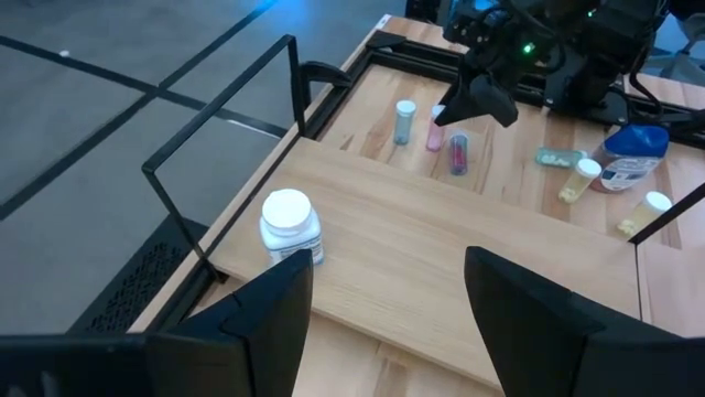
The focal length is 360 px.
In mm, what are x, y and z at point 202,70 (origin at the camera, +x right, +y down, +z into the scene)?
(-900, -770, 2074)

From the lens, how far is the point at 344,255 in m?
0.358

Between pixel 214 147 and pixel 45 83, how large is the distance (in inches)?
45.38

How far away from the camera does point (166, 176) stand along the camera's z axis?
5.083 ft

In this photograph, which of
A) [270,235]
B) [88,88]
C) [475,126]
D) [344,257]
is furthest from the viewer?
[88,88]

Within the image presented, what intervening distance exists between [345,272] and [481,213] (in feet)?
0.553

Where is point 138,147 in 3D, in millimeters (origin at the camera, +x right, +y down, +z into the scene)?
(-1025, -257, 1666)

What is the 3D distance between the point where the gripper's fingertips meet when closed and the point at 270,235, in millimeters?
199

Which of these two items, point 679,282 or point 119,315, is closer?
point 679,282

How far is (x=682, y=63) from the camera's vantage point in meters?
2.028

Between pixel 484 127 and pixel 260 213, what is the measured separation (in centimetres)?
37.2

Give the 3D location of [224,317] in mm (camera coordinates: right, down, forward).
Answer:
(-24, 21, 64)

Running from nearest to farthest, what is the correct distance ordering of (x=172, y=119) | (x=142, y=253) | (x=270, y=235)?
1. (x=270, y=235)
2. (x=142, y=253)
3. (x=172, y=119)

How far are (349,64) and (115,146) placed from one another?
1537mm

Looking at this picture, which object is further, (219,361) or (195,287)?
(195,287)

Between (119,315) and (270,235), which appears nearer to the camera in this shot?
(270,235)

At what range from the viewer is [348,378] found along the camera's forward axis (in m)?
0.330

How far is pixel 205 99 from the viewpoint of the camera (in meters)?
1.906

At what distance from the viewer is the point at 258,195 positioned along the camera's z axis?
15.74 inches

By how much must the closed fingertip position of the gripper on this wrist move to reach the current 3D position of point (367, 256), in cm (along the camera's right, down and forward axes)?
(0.1, 3.6, 24.9)

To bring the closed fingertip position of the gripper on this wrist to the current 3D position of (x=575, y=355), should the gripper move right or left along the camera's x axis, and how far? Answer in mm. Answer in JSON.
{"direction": "right", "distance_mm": 27}

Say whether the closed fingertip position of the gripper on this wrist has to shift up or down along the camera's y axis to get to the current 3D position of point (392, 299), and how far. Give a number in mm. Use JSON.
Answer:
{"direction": "down", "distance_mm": 71}

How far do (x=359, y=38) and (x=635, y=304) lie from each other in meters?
2.354

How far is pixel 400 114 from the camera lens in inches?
19.03

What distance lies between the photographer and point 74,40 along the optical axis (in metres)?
2.223

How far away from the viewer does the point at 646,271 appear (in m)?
0.410

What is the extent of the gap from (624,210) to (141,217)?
1552mm
